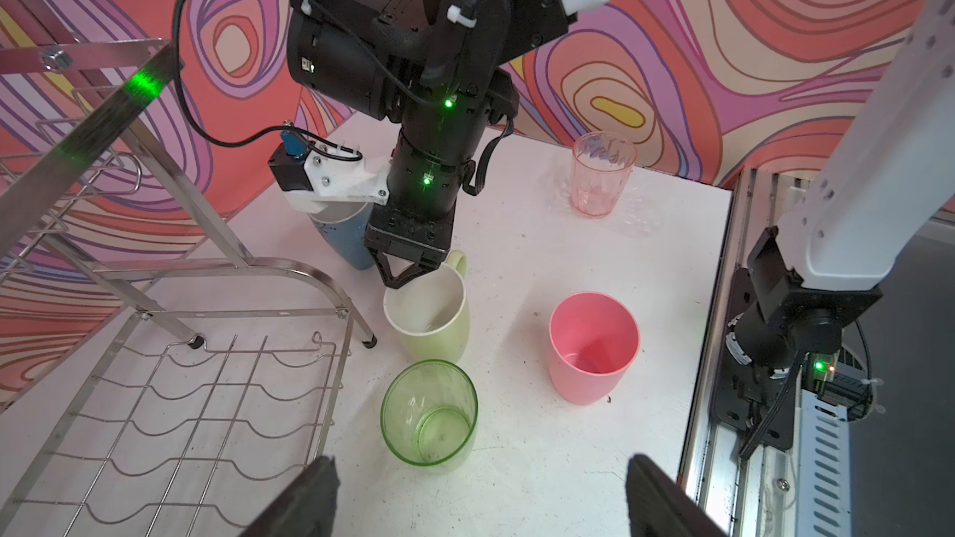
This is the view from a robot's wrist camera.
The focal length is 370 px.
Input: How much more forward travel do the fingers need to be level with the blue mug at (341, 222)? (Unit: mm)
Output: 350
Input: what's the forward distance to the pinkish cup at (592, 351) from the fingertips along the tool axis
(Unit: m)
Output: 0.259
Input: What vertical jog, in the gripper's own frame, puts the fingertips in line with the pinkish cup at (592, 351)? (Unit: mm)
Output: 167 down
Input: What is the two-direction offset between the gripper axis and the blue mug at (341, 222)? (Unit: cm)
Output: 16.0 to the left, 5.9 down
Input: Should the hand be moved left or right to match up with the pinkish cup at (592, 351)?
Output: right
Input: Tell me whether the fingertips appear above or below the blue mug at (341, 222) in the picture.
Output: below
